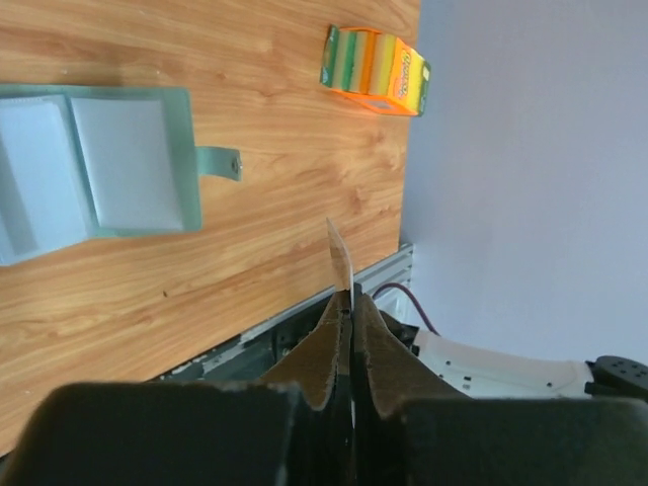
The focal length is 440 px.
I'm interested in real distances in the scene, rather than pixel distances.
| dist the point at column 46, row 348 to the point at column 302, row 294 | 0.299 meters |
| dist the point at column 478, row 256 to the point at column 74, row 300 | 0.637 meters |
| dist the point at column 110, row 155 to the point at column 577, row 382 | 0.476 meters |
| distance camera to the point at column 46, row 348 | 0.318 meters |
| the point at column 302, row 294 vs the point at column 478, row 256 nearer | the point at column 302, row 294 |
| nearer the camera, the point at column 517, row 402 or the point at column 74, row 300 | the point at column 517, row 402 |
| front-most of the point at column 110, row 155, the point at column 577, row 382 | the point at column 110, row 155 |
